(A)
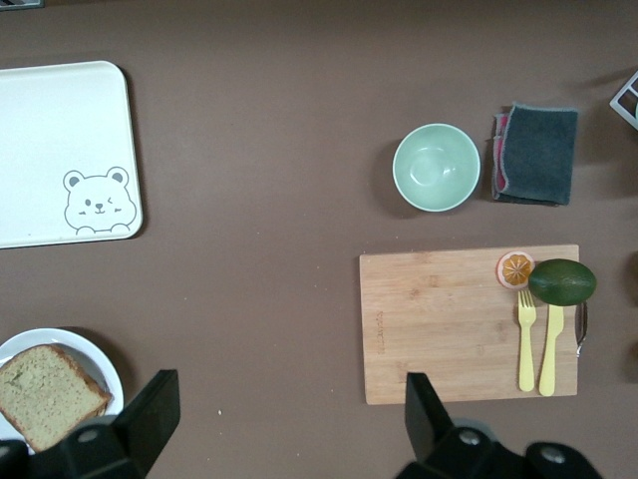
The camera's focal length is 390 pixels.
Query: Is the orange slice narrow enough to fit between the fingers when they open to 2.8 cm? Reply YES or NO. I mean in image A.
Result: NO.
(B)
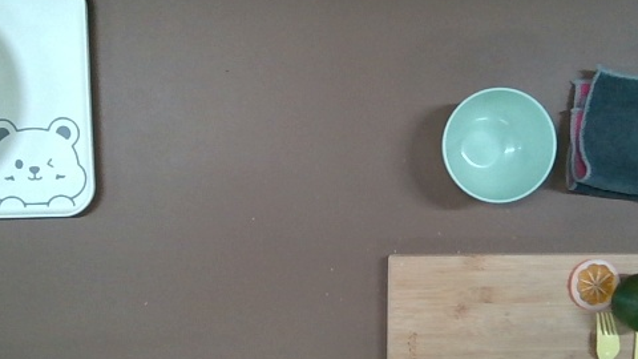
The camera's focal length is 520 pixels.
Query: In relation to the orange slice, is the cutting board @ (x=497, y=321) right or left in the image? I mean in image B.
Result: Left.
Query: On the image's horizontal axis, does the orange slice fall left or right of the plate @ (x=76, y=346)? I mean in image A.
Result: Right.
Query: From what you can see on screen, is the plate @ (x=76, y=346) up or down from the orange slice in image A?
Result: Down.
